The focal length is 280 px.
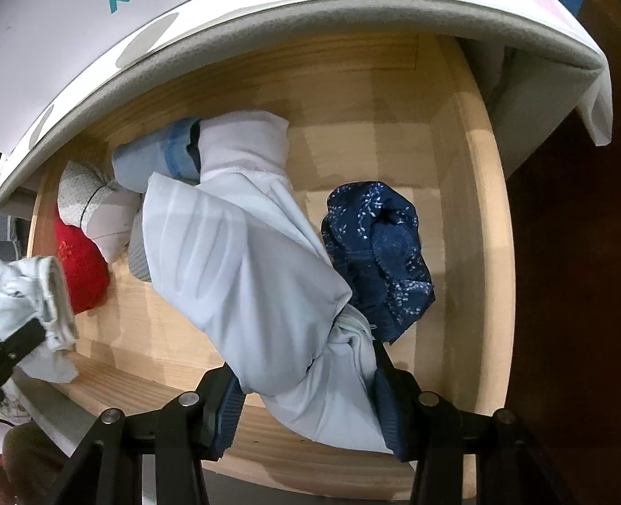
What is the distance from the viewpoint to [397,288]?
14.3 centimetres

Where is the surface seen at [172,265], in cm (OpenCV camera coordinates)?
(-4.2, 0.3, 7.6)

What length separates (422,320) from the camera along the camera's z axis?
0.190 meters

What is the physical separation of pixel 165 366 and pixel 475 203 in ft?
0.951

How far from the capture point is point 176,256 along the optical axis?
0.076 meters

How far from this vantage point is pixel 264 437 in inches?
5.93

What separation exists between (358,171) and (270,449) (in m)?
0.212

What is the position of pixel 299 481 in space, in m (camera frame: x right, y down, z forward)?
(-0.005, 0.122, 0.109)

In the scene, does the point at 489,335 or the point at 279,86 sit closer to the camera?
the point at 489,335

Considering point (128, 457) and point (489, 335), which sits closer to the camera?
point (128, 457)

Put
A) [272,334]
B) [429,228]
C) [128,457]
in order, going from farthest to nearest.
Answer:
[429,228] → [272,334] → [128,457]

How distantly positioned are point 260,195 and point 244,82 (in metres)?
0.203

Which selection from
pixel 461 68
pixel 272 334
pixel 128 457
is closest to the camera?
pixel 128 457

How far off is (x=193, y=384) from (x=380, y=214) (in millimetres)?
221

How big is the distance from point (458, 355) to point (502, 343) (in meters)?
0.052

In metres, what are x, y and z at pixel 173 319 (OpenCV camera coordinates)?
(-0.131, 0.062, 0.233)

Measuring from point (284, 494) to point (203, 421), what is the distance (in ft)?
0.308

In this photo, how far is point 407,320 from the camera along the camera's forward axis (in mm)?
148

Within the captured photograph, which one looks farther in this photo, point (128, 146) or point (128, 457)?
point (128, 146)

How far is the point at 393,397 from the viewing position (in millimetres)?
74

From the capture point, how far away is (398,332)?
15.3cm

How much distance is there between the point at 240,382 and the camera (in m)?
0.084

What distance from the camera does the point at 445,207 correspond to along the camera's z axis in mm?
186
